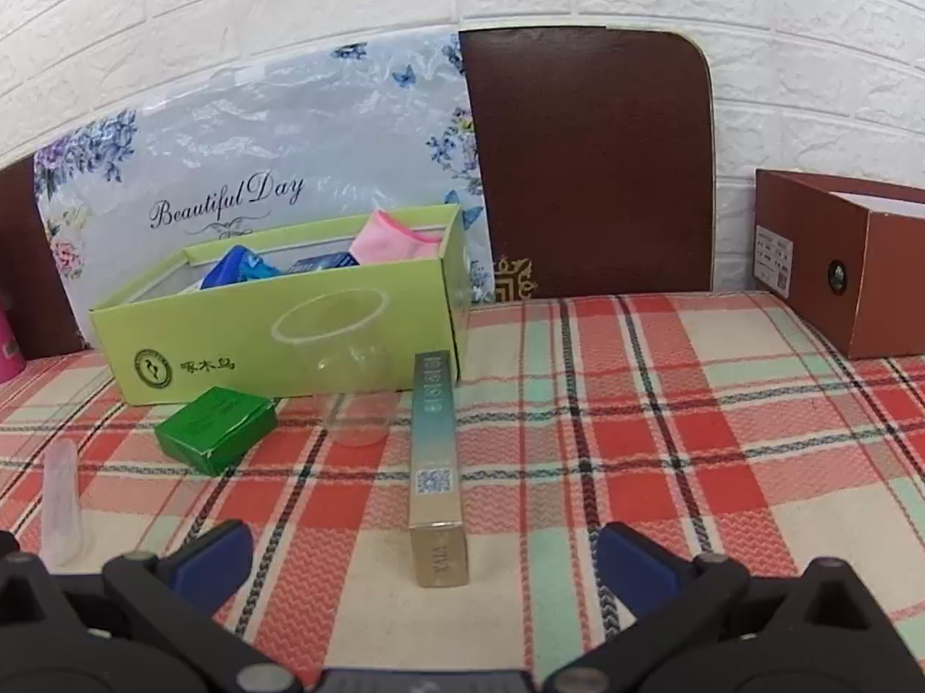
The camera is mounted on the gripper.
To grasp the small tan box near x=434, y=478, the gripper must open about 20 mm.
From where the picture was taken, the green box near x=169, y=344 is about 363 mm away.
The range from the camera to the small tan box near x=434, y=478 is 228 mm.
